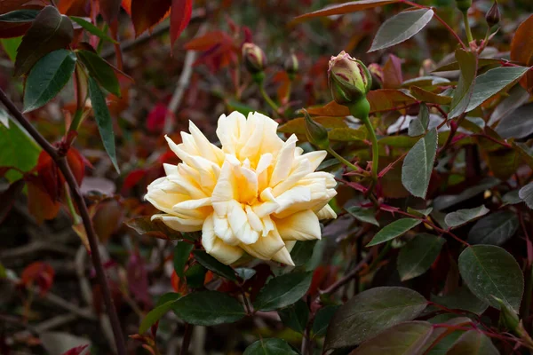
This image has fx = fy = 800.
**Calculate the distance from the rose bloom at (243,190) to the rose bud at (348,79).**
about 7.4 centimetres

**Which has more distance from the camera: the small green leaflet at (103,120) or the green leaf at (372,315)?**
the small green leaflet

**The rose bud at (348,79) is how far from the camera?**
about 38.8 centimetres

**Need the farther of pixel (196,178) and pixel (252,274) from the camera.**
pixel (252,274)

